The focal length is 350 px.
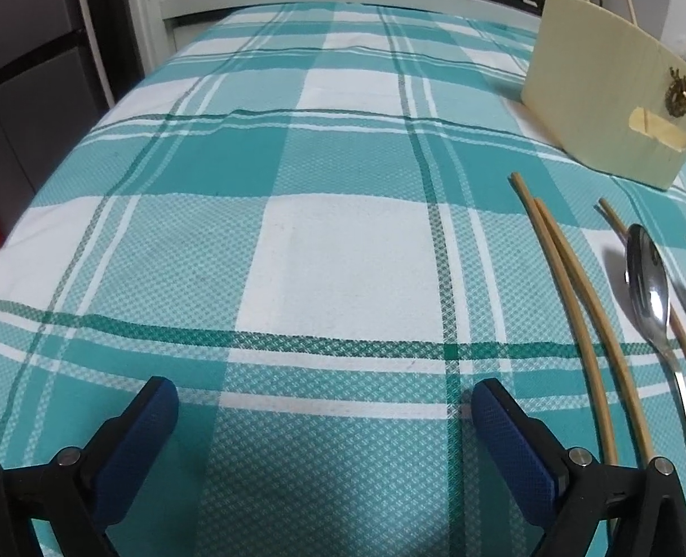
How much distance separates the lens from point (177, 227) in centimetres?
15.0

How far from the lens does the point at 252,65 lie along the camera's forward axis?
28.4 centimetres

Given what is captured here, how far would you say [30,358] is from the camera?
0.334 feet

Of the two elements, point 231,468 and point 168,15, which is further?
point 168,15

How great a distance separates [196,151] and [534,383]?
0.695 ft

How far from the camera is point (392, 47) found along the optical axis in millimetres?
333

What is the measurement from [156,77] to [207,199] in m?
0.239

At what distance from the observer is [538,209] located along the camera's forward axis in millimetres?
168

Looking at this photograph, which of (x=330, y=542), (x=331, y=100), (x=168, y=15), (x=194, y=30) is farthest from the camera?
(x=194, y=30)

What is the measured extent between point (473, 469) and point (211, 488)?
82mm

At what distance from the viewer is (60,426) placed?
88 millimetres

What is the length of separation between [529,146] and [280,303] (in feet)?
0.695

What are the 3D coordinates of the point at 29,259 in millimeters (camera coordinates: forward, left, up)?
(133, 172, 12)

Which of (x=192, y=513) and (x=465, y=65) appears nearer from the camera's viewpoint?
(x=192, y=513)

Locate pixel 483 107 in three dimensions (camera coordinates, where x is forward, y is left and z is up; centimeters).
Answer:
(24.8, -11.9, 14.1)

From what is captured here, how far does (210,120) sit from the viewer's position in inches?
8.39

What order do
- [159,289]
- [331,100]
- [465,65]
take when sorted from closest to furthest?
1. [159,289]
2. [331,100]
3. [465,65]

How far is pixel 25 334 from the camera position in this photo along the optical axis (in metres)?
0.108

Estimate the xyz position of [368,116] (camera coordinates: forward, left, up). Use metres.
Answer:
(0.218, -0.019, 0.110)

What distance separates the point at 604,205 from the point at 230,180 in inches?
9.00

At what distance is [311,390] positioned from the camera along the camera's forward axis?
10.9 cm

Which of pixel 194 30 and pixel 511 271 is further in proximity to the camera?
pixel 194 30

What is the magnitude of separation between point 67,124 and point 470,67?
0.893m
